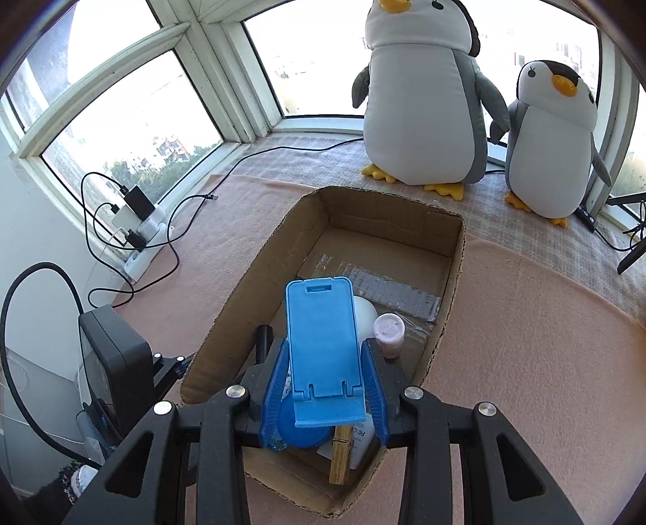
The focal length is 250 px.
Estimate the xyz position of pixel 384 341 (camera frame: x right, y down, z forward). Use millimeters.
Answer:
(37, 37, 148)

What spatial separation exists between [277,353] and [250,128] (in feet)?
1.942

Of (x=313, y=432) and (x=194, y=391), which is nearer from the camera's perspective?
(x=313, y=432)

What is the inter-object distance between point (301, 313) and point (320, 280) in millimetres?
21

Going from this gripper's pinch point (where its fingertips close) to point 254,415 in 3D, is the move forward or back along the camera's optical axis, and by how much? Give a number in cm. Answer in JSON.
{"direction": "back", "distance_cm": 5.9}

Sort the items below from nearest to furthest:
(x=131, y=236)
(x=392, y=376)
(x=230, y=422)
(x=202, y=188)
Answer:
(x=230, y=422) < (x=392, y=376) < (x=131, y=236) < (x=202, y=188)

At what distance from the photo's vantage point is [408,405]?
0.073 m

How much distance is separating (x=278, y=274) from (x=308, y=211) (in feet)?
0.252

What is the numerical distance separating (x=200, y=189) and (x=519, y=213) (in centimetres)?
58.4

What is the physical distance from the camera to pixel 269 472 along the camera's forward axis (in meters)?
0.143

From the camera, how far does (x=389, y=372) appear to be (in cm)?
9.2

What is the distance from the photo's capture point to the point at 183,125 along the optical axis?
0.424m

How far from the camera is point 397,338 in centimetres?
14.7

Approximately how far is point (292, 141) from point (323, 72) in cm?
16.9

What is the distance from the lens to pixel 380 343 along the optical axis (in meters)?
0.150

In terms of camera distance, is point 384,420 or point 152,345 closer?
point 384,420

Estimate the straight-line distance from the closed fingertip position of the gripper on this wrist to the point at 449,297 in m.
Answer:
0.107

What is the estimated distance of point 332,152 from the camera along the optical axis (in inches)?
16.21

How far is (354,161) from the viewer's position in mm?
381

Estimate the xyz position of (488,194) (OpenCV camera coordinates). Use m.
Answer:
(0.229, -0.121, 0.279)

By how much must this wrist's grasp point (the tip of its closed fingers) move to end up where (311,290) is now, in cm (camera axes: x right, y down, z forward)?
(-0.8, -3.1, 0.4)

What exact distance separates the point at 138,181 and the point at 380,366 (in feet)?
1.884

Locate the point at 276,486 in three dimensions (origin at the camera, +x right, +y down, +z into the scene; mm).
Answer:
(-33, 142, 127)

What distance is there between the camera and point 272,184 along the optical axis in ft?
1.306

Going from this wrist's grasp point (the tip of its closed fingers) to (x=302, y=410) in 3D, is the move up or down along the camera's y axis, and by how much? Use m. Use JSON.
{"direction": "down", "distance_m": 0.028}

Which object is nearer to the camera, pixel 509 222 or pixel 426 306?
pixel 426 306

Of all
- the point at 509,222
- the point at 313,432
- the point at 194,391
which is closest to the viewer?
the point at 313,432
